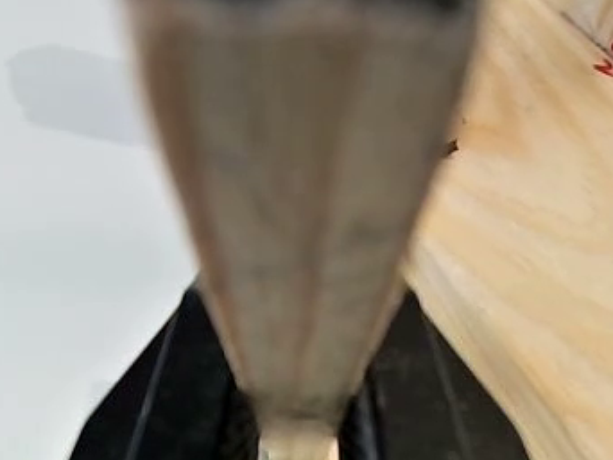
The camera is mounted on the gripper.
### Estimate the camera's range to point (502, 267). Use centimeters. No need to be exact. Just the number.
15

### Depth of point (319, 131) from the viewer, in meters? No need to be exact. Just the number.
0.04

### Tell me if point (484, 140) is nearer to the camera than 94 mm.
No.

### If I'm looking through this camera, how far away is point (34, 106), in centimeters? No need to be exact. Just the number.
21

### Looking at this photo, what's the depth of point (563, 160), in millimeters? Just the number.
175

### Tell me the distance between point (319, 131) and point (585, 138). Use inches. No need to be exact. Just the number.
7

